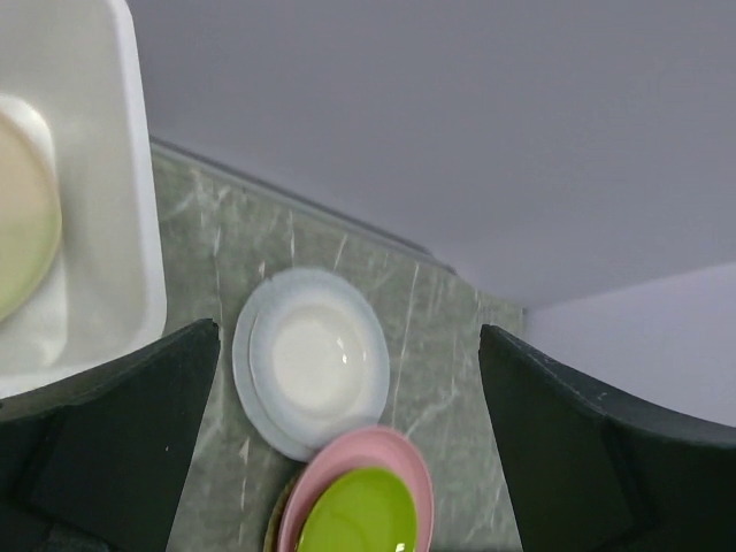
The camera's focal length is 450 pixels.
How far apart are the spot at pixel [698, 329] and the spot at pixel [596, 468] in real space, point to point? -> 83.4 centimeters
What distance separates the spot at pixel [559, 212] from the camera? -> 61.2 centimeters
Tell me if the spot at pixel [596, 468] is beyond 10 centimeters from the camera. Return a boolean. -> False
Which of the spot at pixel [328, 315] and the spot at pixel [636, 329] is at the front, depth-wise? -> The spot at pixel [328, 315]
